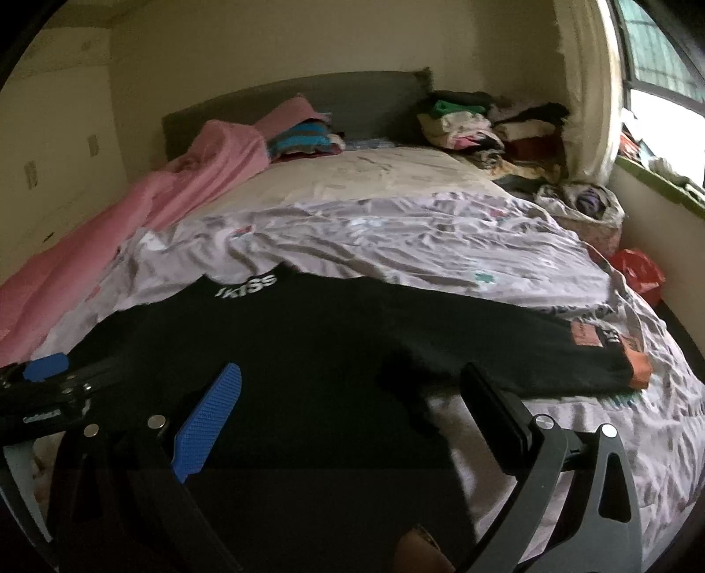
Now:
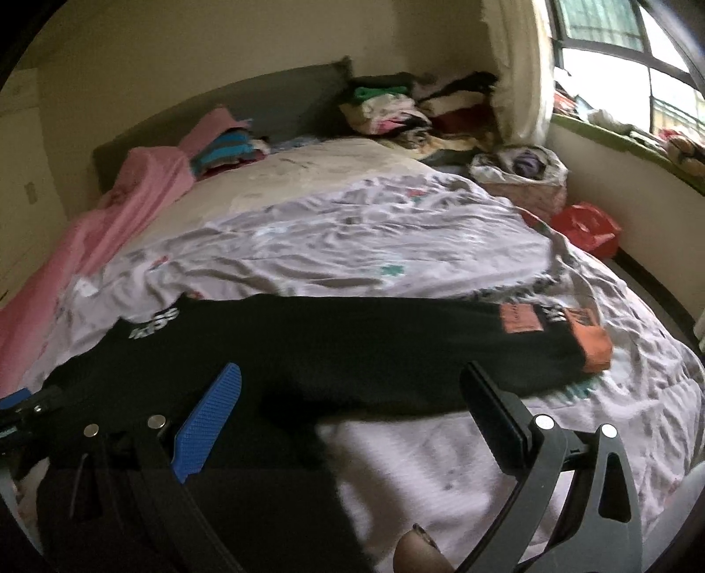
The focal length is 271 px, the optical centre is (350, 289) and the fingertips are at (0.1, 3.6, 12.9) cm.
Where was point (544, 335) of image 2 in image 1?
[603, 351]
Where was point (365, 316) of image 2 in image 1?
[467, 312]
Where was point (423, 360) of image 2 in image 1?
[516, 354]
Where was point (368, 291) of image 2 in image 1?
[466, 291]
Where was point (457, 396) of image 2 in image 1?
[542, 386]
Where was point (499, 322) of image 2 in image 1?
[570, 335]
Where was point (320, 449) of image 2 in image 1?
[433, 417]
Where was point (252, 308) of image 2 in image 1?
[360, 288]
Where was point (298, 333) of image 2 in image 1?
[410, 317]
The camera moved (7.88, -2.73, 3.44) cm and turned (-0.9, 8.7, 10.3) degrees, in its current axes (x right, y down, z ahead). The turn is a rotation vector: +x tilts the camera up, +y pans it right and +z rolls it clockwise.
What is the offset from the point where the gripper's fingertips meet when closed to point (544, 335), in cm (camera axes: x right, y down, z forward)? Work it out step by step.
In image 1: (603, 351)
Lens distortion: too large to triangulate
Estimated depth ≈ 21.4 cm
Right of the camera ≈ 19.1 cm
Down from the camera ≈ 4.5 cm
Offset = (right, down, depth) - fingertips = (19.1, 4.5, 21.4) - (0.1, 3.6, 12.9) = (19.0, 0.9, 8.5) cm
Would closing now pinch that exact spot? no
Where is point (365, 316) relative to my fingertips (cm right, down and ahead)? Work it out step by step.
In image 1: (467, 312)
Lens distortion: too large to triangulate
Estimated depth ≈ 28.2 cm
Right of the camera = (x - centre x) × depth / focal length = (365 - 350) × 28.2 / 271 = 1.6 cm
Down from the camera = (y - centre y) × depth / focal length = (316 - 289) × 28.2 / 271 = 2.8 cm
Offset = (right, down, depth) - fingertips = (1.6, 2.8, 28.2) - (0.1, 3.6, 12.9) = (1.5, -0.8, 15.3) cm
Would closing now pinch that exact spot? no
